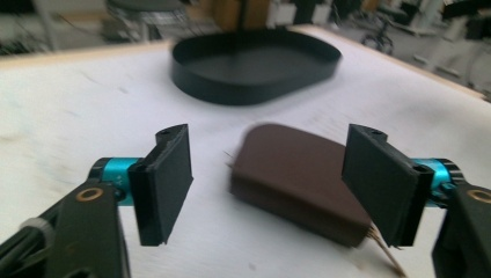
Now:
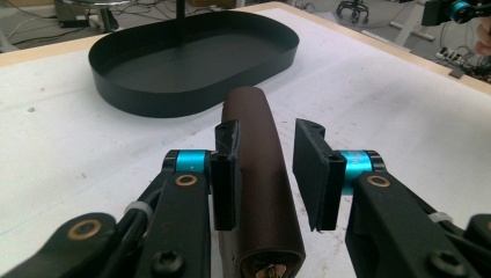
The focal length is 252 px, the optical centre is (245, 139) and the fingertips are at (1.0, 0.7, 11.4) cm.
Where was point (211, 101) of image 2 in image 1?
[267, 96]
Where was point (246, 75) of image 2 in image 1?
[295, 80]
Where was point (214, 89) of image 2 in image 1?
[271, 87]
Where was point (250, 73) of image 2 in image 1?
[299, 79]
